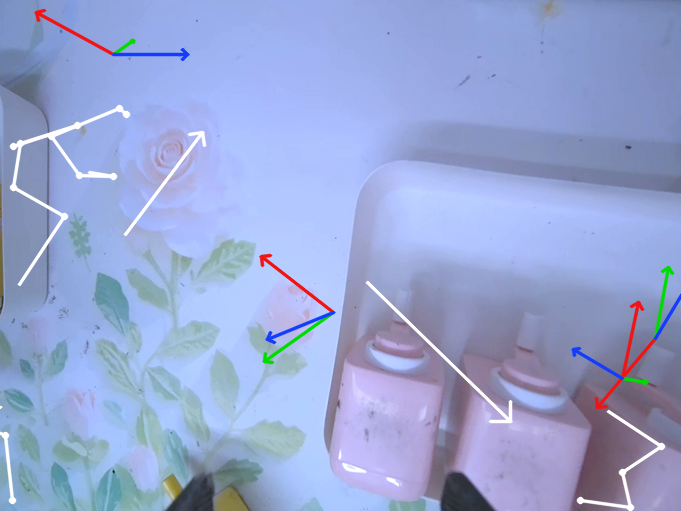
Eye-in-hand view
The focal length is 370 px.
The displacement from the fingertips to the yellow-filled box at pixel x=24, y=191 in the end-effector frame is 25.3cm left, 1.2cm up and 23.9cm forward.
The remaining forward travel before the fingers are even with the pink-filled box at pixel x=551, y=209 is 16.5cm.
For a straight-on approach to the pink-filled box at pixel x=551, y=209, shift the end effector 13.9cm right and 2.1cm up.
